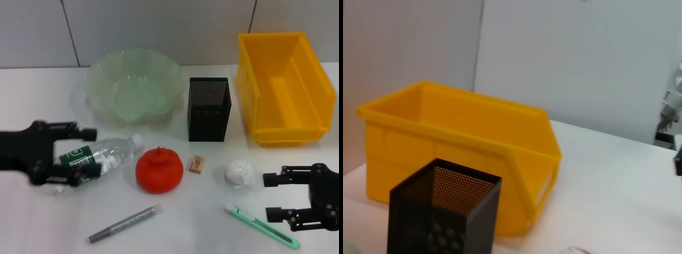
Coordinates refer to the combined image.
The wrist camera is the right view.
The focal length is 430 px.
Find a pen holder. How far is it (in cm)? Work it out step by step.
Pixel: (443, 210)
Edge pixels: (389, 206), (497, 211)
Span in pixels = sqrt((497 - 389)**2 + (211 - 206)**2) = 108 px
Actual span ~ 9.7 cm
Depth = focal length * actual span / span in pixels = 430 * 9.7 / 108 = 38.6 cm
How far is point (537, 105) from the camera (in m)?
0.93
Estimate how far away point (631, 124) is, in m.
0.91
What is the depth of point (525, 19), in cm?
88.6
